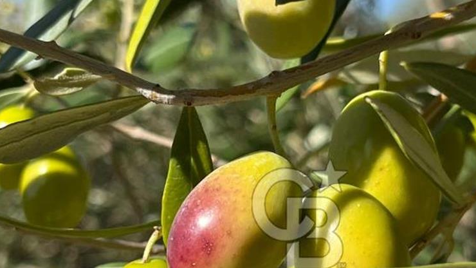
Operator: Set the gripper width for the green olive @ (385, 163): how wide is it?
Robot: 15 mm
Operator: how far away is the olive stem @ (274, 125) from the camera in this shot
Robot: 211 mm
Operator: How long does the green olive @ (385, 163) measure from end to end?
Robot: 22 mm
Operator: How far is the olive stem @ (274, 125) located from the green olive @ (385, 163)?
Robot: 19 mm
